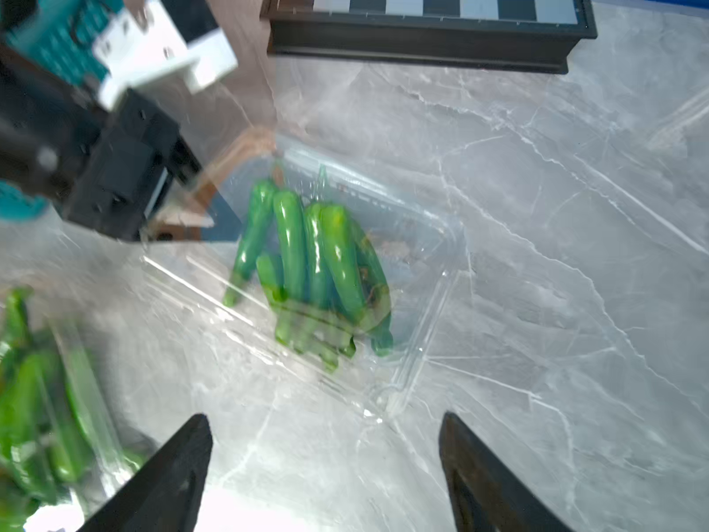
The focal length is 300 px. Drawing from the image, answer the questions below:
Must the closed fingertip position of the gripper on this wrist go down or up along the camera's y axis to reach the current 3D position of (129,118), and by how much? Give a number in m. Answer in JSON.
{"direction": "up", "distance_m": 0.117}

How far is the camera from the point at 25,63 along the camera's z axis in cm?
12.2

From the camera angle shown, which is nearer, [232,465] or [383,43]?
[232,465]

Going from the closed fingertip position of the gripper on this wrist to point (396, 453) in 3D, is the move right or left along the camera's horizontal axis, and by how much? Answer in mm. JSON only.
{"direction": "right", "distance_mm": 39}

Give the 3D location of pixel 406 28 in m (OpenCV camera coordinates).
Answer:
(0.049, -0.216, 0.293)

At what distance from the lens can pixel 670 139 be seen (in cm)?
31.8

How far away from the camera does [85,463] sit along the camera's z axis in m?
0.19

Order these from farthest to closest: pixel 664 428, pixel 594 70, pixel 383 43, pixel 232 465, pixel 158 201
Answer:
pixel 594 70, pixel 383 43, pixel 664 428, pixel 232 465, pixel 158 201

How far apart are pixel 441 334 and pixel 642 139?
272 millimetres

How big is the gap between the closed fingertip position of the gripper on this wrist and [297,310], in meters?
0.12

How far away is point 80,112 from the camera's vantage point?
0.13 metres

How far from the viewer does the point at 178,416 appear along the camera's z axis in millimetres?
218

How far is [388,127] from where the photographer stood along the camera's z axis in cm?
30.2

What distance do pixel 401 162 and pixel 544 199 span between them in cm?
13.3

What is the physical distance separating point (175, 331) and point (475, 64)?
383 mm

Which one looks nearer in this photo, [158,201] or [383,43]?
[158,201]

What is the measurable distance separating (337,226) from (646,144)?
324mm

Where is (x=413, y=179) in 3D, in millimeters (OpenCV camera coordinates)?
(53, -76, 287)

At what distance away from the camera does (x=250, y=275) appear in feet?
0.80

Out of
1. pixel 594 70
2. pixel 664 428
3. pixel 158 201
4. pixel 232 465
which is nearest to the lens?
pixel 158 201

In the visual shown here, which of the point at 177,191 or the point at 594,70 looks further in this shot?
the point at 594,70

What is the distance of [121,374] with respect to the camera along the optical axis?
0.727 feet

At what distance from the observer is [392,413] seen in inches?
9.14

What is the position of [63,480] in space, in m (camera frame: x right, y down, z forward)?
(-0.196, 0.135, 0.183)

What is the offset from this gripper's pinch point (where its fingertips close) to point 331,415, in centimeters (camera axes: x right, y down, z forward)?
(-0.9, 5.7, 13.3)

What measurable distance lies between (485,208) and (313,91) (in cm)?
20.4

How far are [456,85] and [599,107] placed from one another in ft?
0.47
